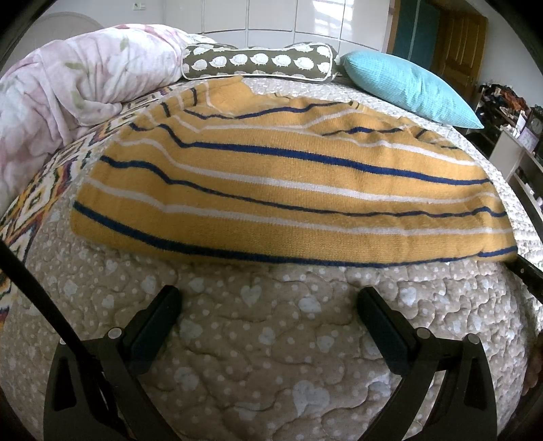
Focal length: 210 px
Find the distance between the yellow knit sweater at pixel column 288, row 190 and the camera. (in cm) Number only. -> 12.8
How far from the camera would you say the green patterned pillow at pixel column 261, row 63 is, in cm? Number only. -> 38.5
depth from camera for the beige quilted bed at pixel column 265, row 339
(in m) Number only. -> 0.089
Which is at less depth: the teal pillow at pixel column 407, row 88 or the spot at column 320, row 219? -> spot at column 320, row 219
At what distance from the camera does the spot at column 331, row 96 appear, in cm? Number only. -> 36.3
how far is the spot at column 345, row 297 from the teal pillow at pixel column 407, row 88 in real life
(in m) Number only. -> 0.519
